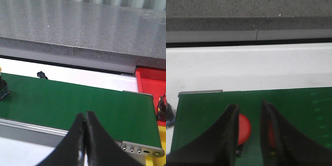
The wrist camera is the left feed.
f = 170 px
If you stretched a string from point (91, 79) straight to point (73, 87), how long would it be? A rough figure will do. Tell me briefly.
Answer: My estimate is 16 cm.
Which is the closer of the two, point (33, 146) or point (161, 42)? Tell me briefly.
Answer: Point (33, 146) is in front.
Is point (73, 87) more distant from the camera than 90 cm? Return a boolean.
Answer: false
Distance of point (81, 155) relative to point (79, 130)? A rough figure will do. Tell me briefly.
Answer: Close to 2 cm.
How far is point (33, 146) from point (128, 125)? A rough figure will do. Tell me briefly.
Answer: Looks like 22 cm.
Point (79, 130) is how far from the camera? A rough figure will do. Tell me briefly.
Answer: Depth: 9 cm.
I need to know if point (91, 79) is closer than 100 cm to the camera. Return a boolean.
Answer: true
